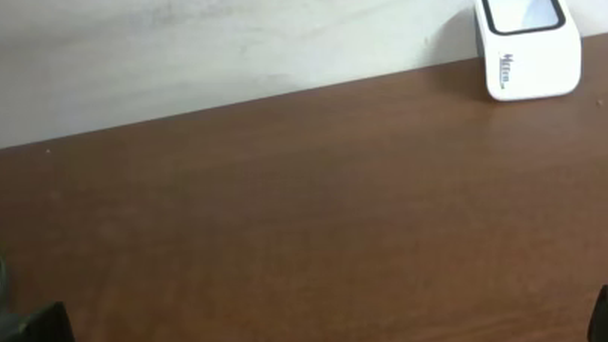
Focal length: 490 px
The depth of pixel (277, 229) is 39.9 cm.
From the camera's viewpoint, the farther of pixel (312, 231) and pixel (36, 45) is pixel (36, 45).
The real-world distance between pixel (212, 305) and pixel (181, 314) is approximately 2.2 cm.
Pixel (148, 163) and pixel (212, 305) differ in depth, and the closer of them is pixel (212, 305).
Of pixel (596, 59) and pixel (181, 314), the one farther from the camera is pixel (596, 59).
